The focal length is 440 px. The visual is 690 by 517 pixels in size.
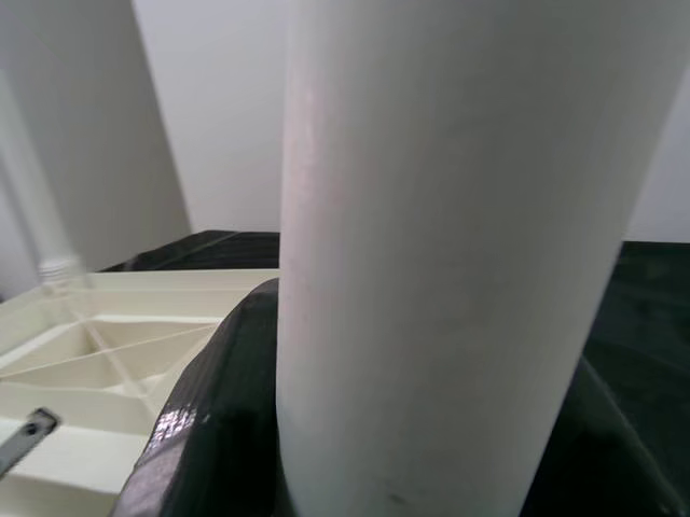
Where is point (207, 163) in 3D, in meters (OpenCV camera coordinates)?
(-0.258, -0.168, 0.817)

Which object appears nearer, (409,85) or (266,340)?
(409,85)

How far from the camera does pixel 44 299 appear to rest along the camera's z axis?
0.496 metres

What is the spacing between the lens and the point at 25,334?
47.4cm

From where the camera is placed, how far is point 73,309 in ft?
1.624

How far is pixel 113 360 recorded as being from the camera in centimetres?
34.3

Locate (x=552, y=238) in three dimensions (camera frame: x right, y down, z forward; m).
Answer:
(0.023, -0.002, 0.048)

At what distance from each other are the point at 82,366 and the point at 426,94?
380mm

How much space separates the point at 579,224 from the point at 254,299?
0.158ft

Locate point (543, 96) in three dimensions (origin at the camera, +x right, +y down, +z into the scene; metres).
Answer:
(0.020, -0.015, 0.042)

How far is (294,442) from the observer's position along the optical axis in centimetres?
5.5

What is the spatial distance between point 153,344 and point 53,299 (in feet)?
0.771

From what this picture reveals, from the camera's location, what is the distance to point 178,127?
2.681 feet

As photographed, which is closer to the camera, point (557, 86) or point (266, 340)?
point (557, 86)

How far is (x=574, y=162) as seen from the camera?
0.045 m

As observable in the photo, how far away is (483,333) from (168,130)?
88.5 centimetres

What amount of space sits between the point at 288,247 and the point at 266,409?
21mm

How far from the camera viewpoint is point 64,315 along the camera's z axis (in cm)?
49.5

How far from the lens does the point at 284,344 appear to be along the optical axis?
0.185 feet
